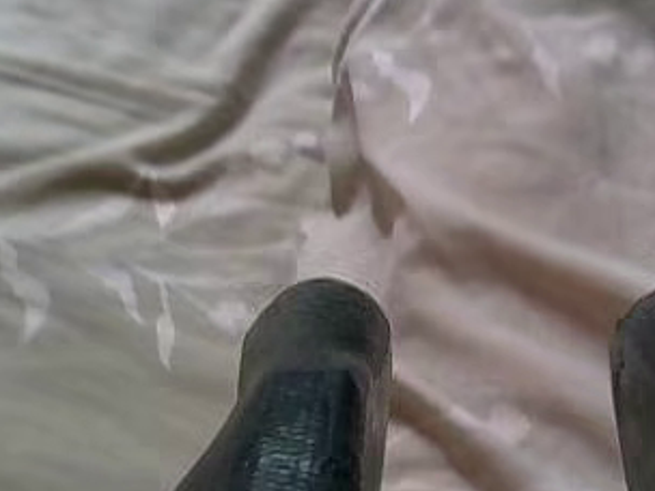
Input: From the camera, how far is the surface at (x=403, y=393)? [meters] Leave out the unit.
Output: 0.268
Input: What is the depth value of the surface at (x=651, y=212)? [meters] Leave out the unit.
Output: 0.289
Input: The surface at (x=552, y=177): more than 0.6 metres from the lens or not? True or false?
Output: false
